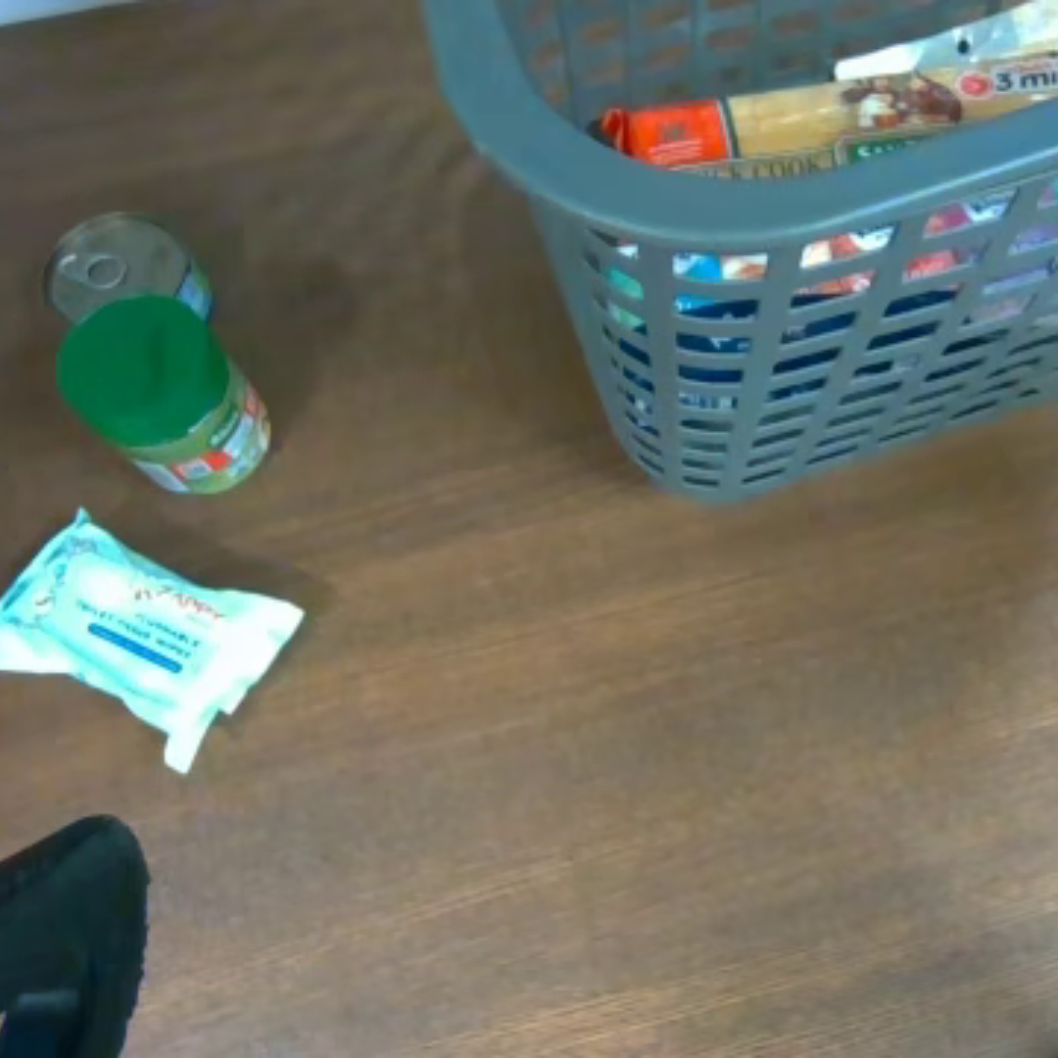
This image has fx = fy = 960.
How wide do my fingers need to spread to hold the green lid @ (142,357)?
Probably around 2.5 inches.

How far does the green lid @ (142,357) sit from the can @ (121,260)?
Somewhere around 4.5 inches.

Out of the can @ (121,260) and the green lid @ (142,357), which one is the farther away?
It's the can.

